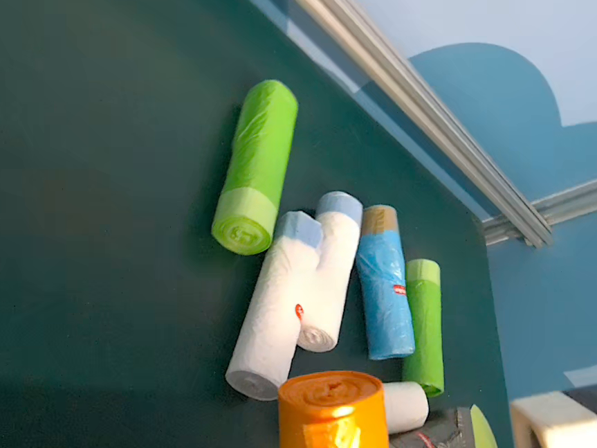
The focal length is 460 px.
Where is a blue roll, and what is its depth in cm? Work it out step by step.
Pixel: (381, 266)
Edges: (373, 206), (393, 357)
Size in pixels = √((393 - 373)² + (357 - 206)²) = 152 px
Actual size ≈ 14.0 cm
Depth = focal length × actual size / size in pixels = 460 × 14.0 / 152 = 42.4 cm
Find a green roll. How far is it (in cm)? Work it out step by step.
Pixel: (261, 145)
Edges: (236, 253), (279, 83)
Size in pixels = √((279 - 236)² + (253 - 83)²) = 175 px
Actual size ≈ 14.0 cm
Depth = focal length × actual size / size in pixels = 460 × 14.0 / 175 = 36.8 cm
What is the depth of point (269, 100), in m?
0.38
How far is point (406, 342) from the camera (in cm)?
43.8
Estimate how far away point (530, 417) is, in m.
0.15
